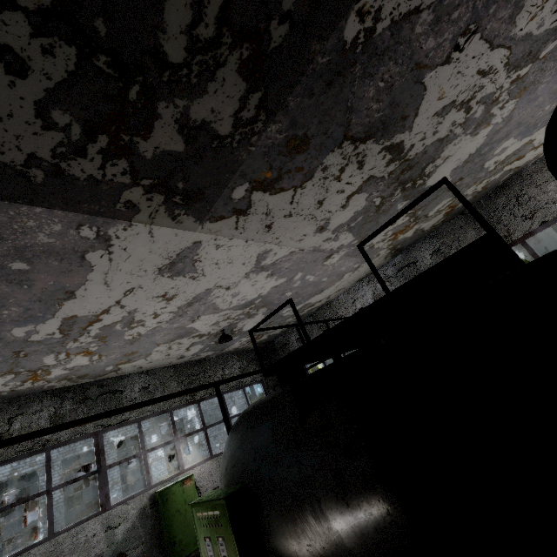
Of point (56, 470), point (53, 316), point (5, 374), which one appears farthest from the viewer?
point (56, 470)

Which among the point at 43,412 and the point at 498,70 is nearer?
the point at 498,70

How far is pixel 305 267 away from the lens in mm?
9109

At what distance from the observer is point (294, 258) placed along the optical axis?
323 inches

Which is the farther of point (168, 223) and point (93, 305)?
point (93, 305)

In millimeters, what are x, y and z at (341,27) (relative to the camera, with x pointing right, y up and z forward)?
(758, 3016, 3346)

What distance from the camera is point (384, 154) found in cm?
569

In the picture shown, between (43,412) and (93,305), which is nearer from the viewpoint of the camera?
(93,305)

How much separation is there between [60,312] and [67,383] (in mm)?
5545

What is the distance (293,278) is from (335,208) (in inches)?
132

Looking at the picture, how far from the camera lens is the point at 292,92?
12.5 feet

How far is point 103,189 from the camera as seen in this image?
13.1 feet

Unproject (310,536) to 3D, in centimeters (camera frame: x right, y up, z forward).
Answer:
(46, -371, 401)

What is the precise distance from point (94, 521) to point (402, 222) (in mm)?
13592

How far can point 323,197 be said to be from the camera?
6184 millimetres

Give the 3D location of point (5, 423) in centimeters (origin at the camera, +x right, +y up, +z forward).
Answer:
(-855, -454, 873)

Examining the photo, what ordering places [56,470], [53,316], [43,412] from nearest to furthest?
[53,316]
[43,412]
[56,470]

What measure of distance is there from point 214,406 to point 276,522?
36.8m

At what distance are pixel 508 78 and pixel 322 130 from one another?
3.83 metres

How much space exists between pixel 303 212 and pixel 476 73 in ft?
12.5

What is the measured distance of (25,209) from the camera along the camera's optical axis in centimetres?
380

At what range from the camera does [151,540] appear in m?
9.34

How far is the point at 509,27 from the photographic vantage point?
4230mm
